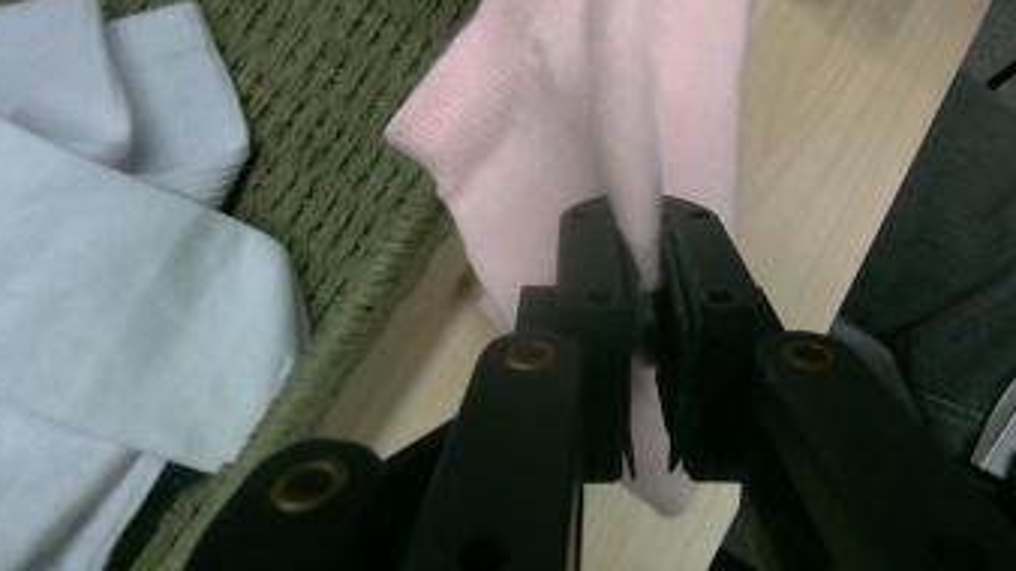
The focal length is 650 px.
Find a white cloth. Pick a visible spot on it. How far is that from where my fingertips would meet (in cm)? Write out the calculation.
Where the fingertips would meet: at (627, 253), depth ≈ 11.4 cm
White cloth: at (121, 320), depth ≈ 22.1 cm
Ahead = object depth − fingertip depth = 22.1 − 11.4 = 10.7 cm
Right of the fingertips ≈ -16.3 cm
Down from the fingertips ≈ 3.0 cm
Distance = √(ahead² + right² + down²) = √(10.7² + (-16.3)² + 3.0²) = 19.7 cm
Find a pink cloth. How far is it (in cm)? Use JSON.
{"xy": [572, 106], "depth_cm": 13.1}
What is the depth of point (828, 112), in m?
0.326
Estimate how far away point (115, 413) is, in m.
0.218
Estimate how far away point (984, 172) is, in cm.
41.0
